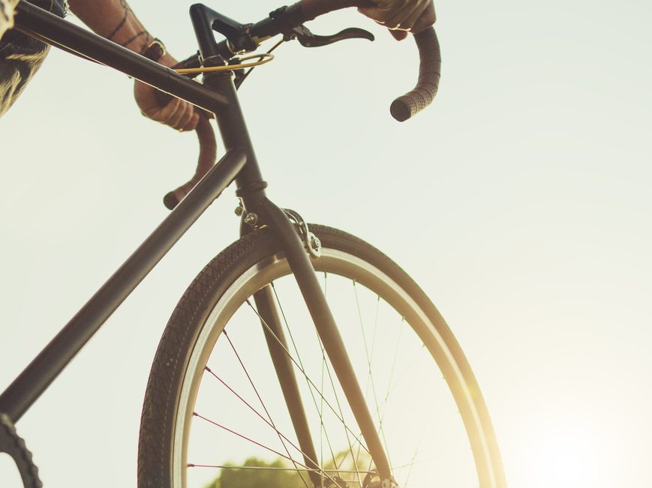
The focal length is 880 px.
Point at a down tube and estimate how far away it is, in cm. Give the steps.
Location: (115, 289)
Endpoints: (4, 413), (242, 152)
Size in pixels = √((242 − 4)² + (413 − 152)²) = 353 px
True size ≈ 34.8 cm
Distance from the camera = focal length × true size / size in pixels = 880 × 34.8 / 353 = 86.8 cm
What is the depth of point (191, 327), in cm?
96.5
